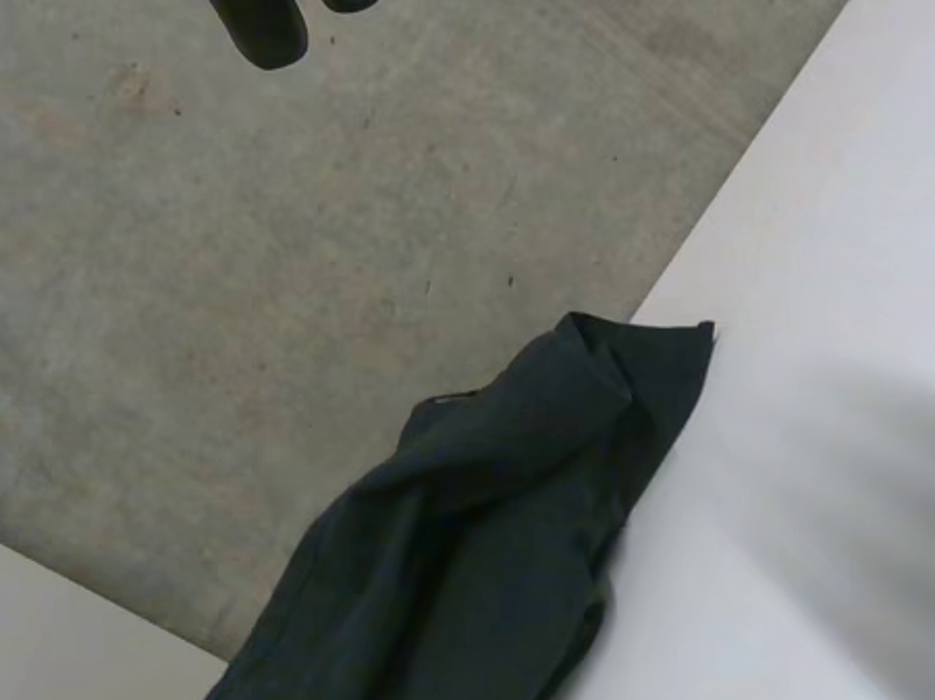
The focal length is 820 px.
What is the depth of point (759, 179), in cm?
61.4
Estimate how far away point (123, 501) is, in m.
0.600
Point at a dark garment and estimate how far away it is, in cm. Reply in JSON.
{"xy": [439, 603], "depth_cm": 40.1}
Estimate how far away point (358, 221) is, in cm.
62.6
